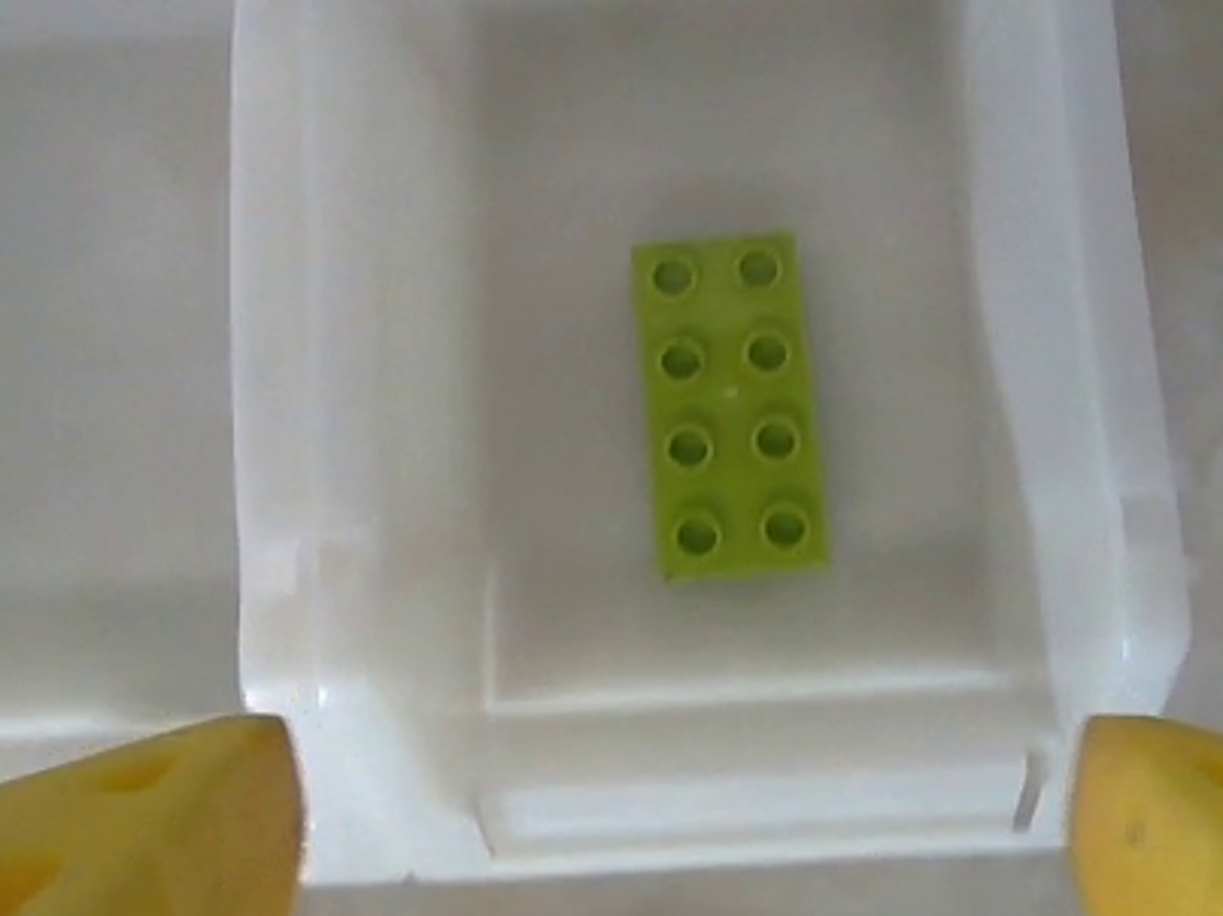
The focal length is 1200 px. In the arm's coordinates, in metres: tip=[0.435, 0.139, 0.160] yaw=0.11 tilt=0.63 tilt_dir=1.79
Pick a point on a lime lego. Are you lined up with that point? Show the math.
Lime lego: pixel (738, 407)
Going straight down, the gripper lands at: (740, 630)
Error right in the image ≈ 0.002 m
Error up in the image ≈ 0.042 m
Image right, in the arm's axes = (cos(yaw), sin(yaw)) = (cos(0.11), sin(0.11)) = (0.994, 0.110)
Image up, in the arm's axes = (-sin(yaw), cos(yaw)) = (-0.110, 0.994)
Move = error right · image right + error up · image up = 0.002 · (0.994, 0.110) + 0.042 · (-0.110, 0.994) = (-0.003, 0.042) m
Target = tip + move = (0.435, 0.139) + (-0.003, 0.042) = (0.432, 0.181) m
Length of the move = √((-0.003)² + 0.042²) = 0.042 m
Lined up (within 0.02 m)? 0.042 ≥ 0.02, so no
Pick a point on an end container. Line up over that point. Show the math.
End container: pixel (1066, 192)
Going straight down, the gripper lands at: (740, 630)
Error right in the image ≈ 0.051 m
Error up in the image ≈ 0.067 m
Image right, in the arm's axes = (cos(yaw), sin(yaw)) = (cos(0.11), sin(0.11)) = (0.994, 0.110)
Image up, in the arm's axes = (-sin(yaw), cos(yaw)) = (-0.110, 0.994)
Move = error right · image right + error up · image up = 0.051 · (0.994, 0.110) + 0.067 · (-0.110, 0.994) = (0.043, 0.072) m
Target = tip + move = (0.435, 0.139) + (0.043, 0.072) = (0.478, 0.211) m
Length of the move = √(0.043² + 0.072²) = 0.084 m
Lined up before the move (within 0.02 m)? 0.084 ≥ 0.02, so no
